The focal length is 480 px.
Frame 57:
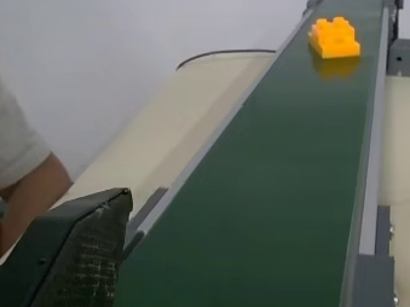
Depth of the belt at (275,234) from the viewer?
~19.2cm
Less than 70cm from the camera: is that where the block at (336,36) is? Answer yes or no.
yes
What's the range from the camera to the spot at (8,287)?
~6.6cm
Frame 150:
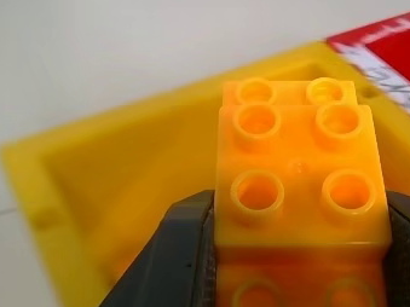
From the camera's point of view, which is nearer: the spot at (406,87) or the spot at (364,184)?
the spot at (364,184)
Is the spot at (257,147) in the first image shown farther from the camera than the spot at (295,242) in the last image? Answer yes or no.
yes
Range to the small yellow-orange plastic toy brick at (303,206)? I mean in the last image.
~8.8cm
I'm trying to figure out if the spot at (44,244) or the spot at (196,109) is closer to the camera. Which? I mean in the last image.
the spot at (44,244)
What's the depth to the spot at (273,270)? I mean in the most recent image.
~8.7cm
